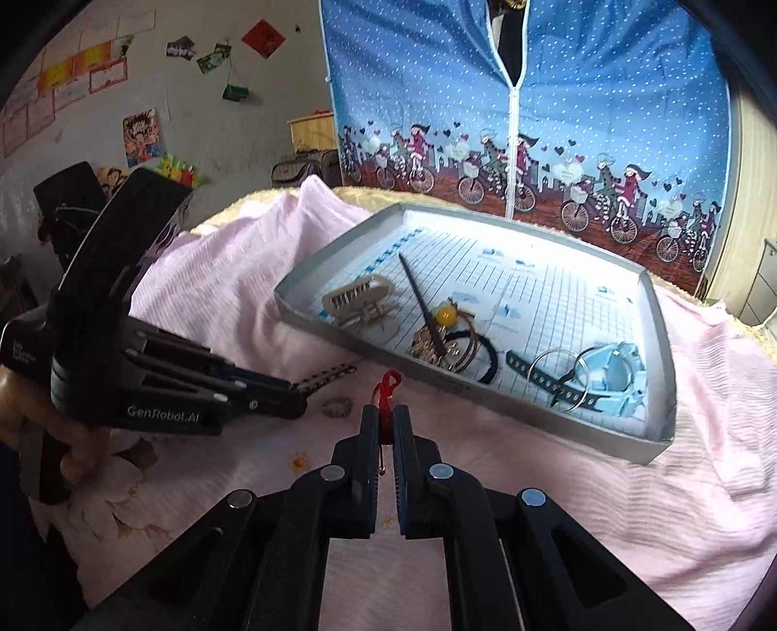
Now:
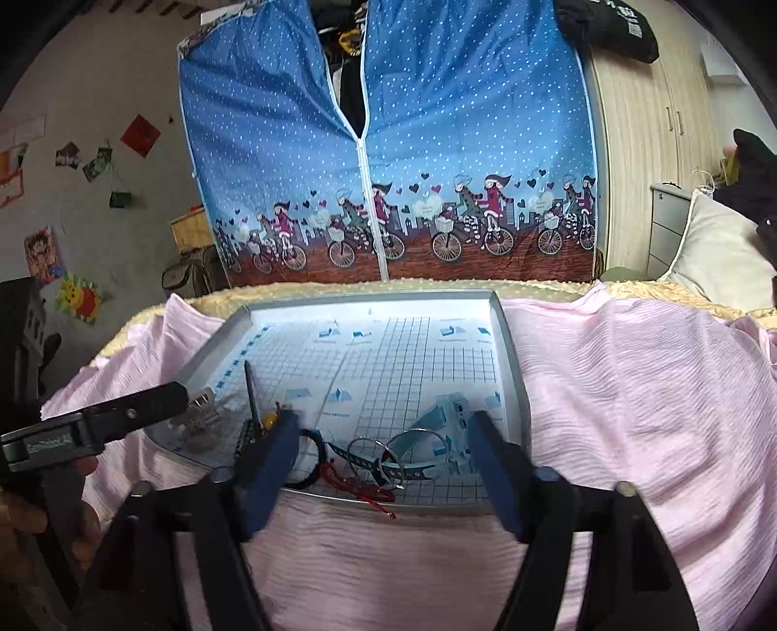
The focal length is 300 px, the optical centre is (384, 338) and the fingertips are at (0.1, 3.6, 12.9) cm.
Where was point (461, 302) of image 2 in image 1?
[615, 267]
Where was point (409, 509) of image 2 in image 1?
[590, 429]
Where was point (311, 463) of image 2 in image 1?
[480, 367]
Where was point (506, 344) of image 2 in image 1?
[654, 318]
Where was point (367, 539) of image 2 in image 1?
[544, 447]
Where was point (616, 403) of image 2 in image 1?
[726, 402]
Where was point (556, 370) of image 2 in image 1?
[688, 356]
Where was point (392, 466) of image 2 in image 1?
[574, 387]
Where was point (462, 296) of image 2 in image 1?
[617, 262]
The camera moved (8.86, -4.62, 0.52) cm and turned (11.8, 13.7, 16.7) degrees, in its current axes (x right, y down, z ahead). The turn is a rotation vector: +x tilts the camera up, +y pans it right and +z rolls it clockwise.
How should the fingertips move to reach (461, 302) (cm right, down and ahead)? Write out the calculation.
Same point in image 1: (615, 267)
Lens distortion: too large to triangulate
Depth ≈ 34.2 cm
Right of the camera ≈ 9.1 cm
Down from the camera ≈ -4.3 cm
Offset = (right, down, depth) − fingertips = (9.1, -4.3, 34.2) − (0.1, 3.6, 12.9) = (9.0, -7.9, 21.3) cm
Is that point where the fingertips would close? no
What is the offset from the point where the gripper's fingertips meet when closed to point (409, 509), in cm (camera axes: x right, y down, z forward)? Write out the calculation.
Same point in image 1: (590, 429)
Lens distortion: too large to triangulate
Depth ≈ 16.1 cm
Right of the camera ≈ 1.5 cm
Down from the camera ≈ 10.5 cm
Offset = (right, down, depth) − fingertips = (1.5, 10.5, 16.1) − (0.1, 3.6, 12.9) = (1.4, 6.9, 3.2) cm
Is that point where the fingertips would close? no
